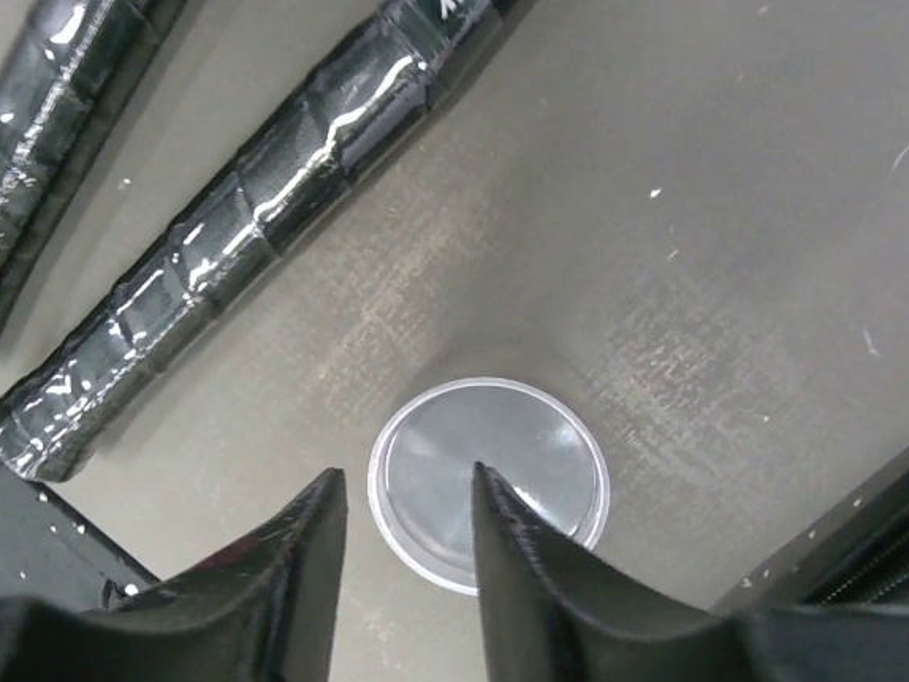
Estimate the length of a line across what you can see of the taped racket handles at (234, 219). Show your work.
Real size ≈ 2.3 cm
Endpoints: (203, 188), (274, 258)
Apparent size = √((274 - 203)² + (258 - 188)²) = 100 px
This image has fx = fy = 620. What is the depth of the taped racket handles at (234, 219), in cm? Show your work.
Depth = focal length × real size / apparent size = 620 × 2.3 / 100 = 14.3 cm
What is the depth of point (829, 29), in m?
0.14
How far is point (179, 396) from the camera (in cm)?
18.7
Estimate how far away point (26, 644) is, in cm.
3.2
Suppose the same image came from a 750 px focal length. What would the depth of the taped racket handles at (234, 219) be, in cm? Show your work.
Depth = focal length × real size / apparent size = 750 × 2.3 / 100 = 17.2 cm
